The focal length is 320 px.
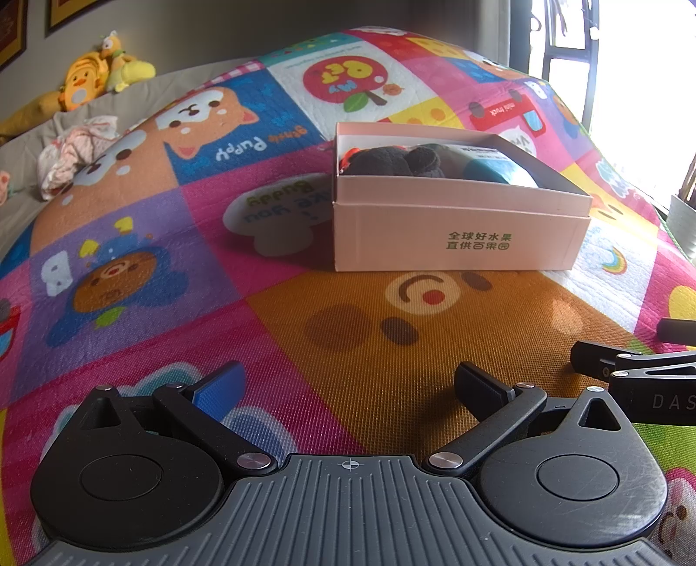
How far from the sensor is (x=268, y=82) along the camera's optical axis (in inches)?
16.05

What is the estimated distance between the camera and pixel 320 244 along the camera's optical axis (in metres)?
0.25

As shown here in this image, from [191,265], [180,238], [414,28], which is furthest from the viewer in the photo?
[414,28]

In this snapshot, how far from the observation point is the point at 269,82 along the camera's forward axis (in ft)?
1.34

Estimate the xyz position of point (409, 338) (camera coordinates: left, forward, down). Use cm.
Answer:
(-3.4, 17.7, 2.8)

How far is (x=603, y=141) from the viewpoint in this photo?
1.90 metres

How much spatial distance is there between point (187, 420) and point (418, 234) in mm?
173

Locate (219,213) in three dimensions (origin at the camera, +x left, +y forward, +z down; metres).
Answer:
(0.132, 0.309, -0.076)

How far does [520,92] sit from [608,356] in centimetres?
54.3

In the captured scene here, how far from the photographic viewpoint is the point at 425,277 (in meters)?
0.22

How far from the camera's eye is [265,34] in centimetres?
91.3

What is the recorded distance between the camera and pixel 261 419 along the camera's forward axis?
0.14 metres

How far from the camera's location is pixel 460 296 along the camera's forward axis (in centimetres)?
20.4

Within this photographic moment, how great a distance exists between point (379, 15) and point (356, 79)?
34.67 inches

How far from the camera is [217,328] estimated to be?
0.18 meters

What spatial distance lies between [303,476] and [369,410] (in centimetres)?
8.9

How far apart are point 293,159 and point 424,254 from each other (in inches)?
8.92

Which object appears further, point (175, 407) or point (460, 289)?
point (460, 289)

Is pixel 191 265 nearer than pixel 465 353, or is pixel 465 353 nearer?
pixel 465 353

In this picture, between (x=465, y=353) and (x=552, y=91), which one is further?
(x=552, y=91)

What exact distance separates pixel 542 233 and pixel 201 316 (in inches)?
9.54

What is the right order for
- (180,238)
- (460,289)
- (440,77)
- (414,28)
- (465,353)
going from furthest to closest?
(414,28) → (440,77) → (180,238) → (460,289) → (465,353)

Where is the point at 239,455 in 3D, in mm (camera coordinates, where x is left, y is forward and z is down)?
(24, 62, 37)
